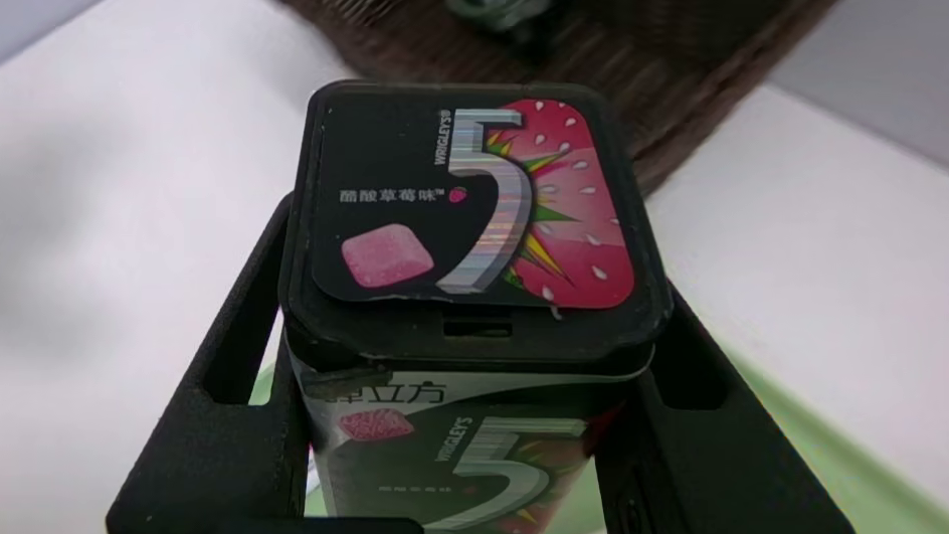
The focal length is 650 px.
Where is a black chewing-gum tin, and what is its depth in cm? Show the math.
Pixel: (478, 296)
Edges: (283, 311), (667, 317)
Apparent size = sqrt((667 - 283)^2 + (317 - 311)^2) = 384 px
Real size: about 4.8 cm
Depth = focal length * real size / apparent size = 650 * 4.8 / 384 = 8.1 cm
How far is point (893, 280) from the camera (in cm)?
31.2
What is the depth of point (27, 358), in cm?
39.0
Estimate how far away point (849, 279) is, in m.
0.32
